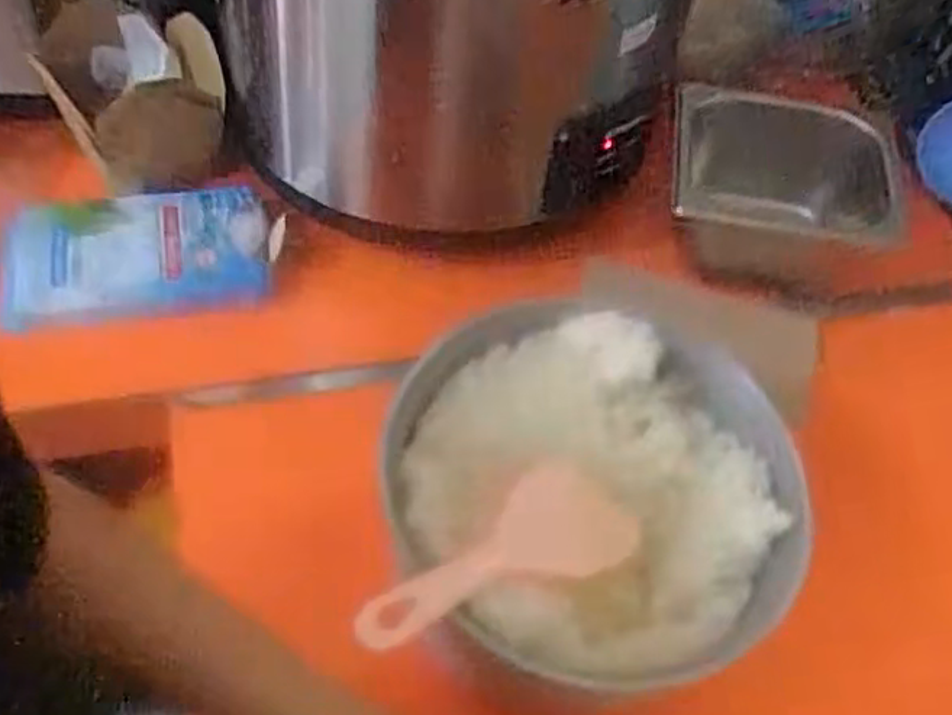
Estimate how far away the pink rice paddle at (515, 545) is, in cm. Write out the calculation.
Edge pixels: (353, 624), (638, 521)
Real span ≈ 15.9 cm
Span in the image = sqrt((638 - 353)^2 + (624 - 521)^2) = 303 px
Focal length ≈ 930 px
Distance from the camera = focal length * real span / span in the image = 930 * 15.9 / 303 = 48.8 cm
